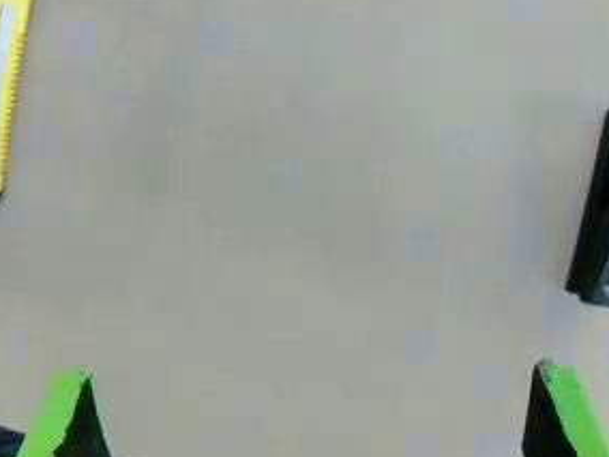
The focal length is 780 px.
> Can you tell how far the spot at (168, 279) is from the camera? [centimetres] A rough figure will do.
Maybe 47 cm.
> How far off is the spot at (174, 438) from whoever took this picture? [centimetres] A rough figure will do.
50 cm or so.
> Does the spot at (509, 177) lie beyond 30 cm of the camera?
Yes
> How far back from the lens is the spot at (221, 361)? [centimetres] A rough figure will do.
Somewhere near 48 cm.
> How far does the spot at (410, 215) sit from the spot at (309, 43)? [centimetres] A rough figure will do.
About 12 cm apart.
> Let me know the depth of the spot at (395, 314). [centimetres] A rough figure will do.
The depth is 48 cm.
